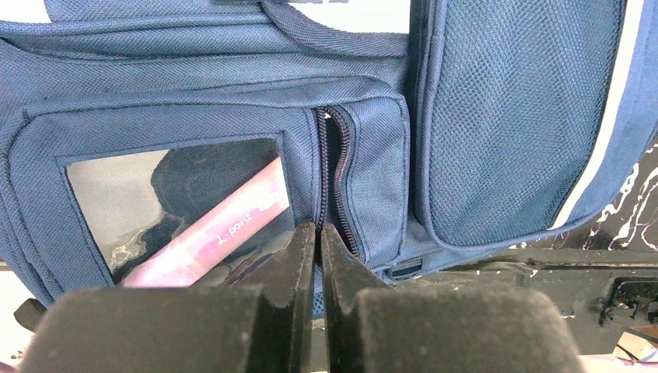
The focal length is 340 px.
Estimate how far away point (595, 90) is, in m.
0.17
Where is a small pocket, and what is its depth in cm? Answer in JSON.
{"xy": [517, 91], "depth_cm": 16.3}
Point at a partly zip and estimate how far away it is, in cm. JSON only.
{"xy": [327, 112], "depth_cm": 15.5}
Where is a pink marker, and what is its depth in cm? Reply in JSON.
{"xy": [257, 202], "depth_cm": 16.2}
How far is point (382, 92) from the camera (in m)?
0.16
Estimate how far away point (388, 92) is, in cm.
15.7
